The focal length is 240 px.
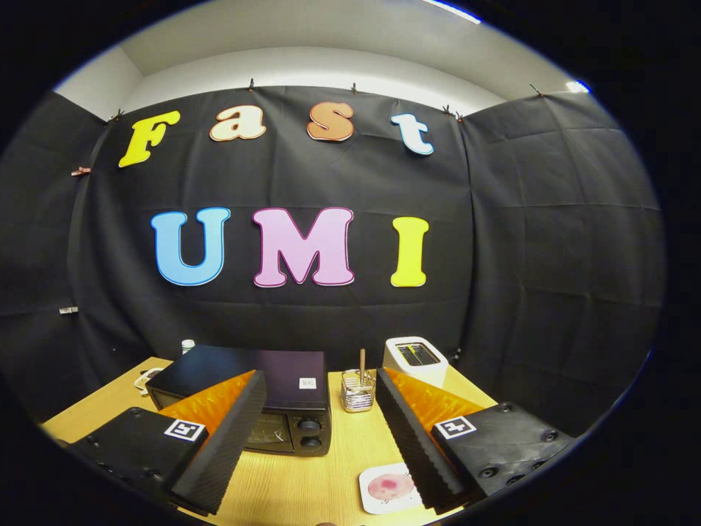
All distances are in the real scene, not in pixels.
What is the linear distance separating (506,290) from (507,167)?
66.3 cm

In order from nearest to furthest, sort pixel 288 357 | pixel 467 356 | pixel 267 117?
1. pixel 288 357
2. pixel 267 117
3. pixel 467 356

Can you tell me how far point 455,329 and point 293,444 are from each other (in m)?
0.929

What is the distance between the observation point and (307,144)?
86.2 centimetres

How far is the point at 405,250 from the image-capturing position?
37.04 inches

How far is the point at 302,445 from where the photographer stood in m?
0.264

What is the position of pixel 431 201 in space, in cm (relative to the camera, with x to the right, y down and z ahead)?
(36.5, -31.3, 98.9)

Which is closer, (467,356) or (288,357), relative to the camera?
(288,357)

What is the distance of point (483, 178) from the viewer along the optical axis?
3.295 feet

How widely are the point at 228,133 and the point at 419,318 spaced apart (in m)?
1.221

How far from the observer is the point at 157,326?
681mm

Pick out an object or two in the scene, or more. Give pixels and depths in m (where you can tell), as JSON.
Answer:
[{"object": "wooden table", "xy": [288, 475]}, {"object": "black toaster oven", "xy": [288, 383], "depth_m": 0.347}, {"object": "small clear holder", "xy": [358, 393]}, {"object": "white pop-up toaster", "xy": [414, 359], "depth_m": 0.501}, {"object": "white plate", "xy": [373, 501]}]

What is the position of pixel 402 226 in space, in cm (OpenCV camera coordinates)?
(21.2, -16.7, 94.2)

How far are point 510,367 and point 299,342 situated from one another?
0.948 m

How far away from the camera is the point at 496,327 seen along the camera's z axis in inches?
35.79

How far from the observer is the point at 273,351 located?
0.485 m

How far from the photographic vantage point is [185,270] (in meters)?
0.730
